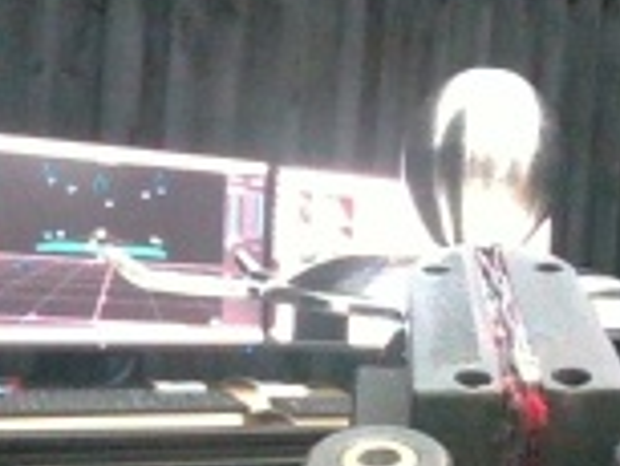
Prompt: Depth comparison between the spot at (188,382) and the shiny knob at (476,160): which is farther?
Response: the spot at (188,382)

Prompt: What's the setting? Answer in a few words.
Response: A desk with computer monitors.

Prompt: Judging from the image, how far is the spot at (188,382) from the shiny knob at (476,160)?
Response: 5.1 ft

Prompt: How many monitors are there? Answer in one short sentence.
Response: There are two monitors.

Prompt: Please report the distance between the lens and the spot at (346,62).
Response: 7.4 ft

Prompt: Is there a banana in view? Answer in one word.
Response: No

